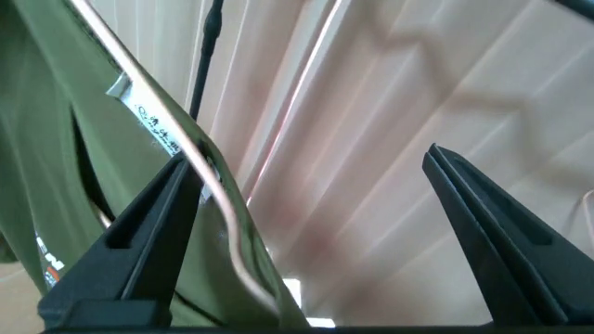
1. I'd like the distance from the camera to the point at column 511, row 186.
The point at column 511, row 186 lies at roughly 535 mm from the camera.
